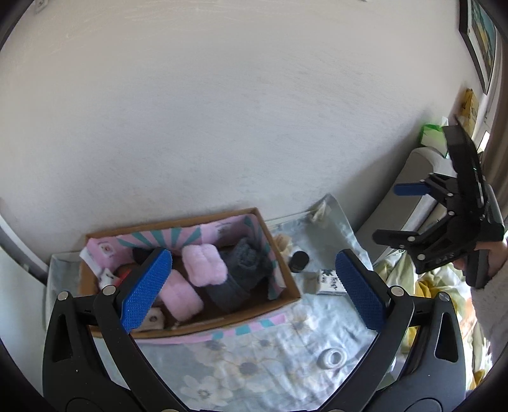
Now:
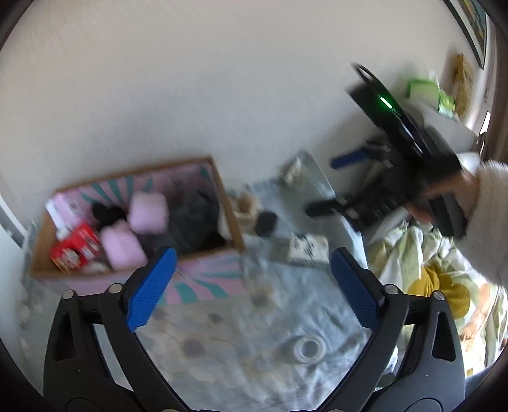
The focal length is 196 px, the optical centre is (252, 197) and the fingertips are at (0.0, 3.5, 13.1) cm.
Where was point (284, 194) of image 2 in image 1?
[309, 231]
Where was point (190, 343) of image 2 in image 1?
[245, 365]
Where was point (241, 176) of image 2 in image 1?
[274, 218]
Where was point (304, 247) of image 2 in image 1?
[330, 281]
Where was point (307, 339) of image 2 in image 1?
[333, 351]
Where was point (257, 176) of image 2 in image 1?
[287, 217]
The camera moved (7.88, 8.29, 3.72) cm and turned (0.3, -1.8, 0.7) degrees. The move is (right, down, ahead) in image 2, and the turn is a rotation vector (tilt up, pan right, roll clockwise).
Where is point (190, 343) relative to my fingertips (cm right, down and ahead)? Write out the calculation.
Same point in image 1: (245, 365)
Lens distortion: too large to triangulate
Estimated depth ≈ 18.6 cm
Right of the camera ≈ -7.8 cm
Down from the camera ≈ 18.3 cm
Offset = (right, down, depth) - fingertips = (-7.8, 18.3, 18.6) - (0.0, 3.5, 13.1) = (-7.8, 14.8, 5.5) cm
Between the fingers? no
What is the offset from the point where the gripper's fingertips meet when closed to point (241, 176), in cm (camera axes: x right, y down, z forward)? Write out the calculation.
Same point in image 1: (274, 218)
Lens distortion: small
Without the rotation = (274, 218) rotated by (-0.3, 1.8, -0.7) degrees = (281, 219)
Parallax in y = 219 - 176 = 43 px
Pixels from centre = 219 - 197 = 22 px
Depth = (focal length * move down - pixels from centre * move ahead) / parallax = (196 * 8.29 - 22 * 3.72) / 43 = (1624.84 - 81.84) / 43 = 1543 / 43 = 35.9 cm
Right of the camera = (x - centre x) * depth / focal length = (241 - 252) * 35.9 / 196 = -2.0 cm
Down from the camera = (y - centre y) * depth / focal length = (176 - 197) * 35.9 / 196 = -3.8 cm
Offset = (right, down, depth) - fingertips = (-2.0, -3.8, 35.9) - (0.0, 3.5, 13.1) = (-2.0, -7.3, 22.8) cm
Between the fingers? no
